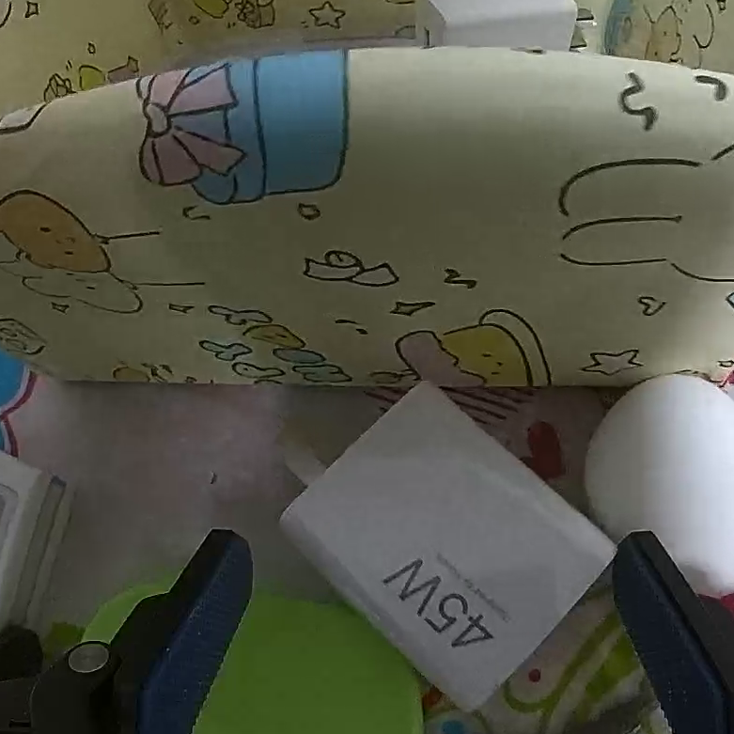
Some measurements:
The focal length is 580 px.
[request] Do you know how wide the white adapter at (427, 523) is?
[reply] Side to side, the width of the white adapter at (427, 523) is about 0.055 metres.
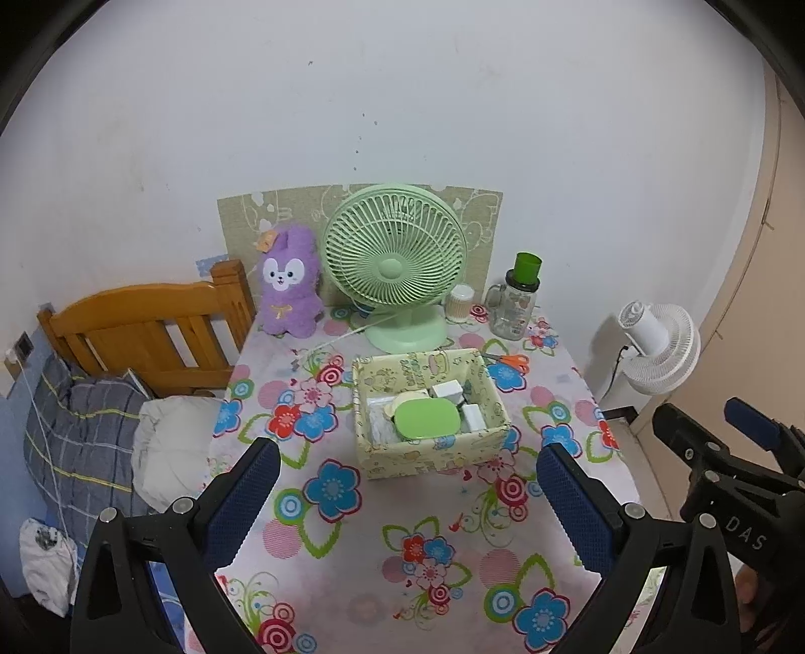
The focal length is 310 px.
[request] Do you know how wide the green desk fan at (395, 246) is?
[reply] Side to side, the width of the green desk fan at (395, 246) is about 0.210 metres.
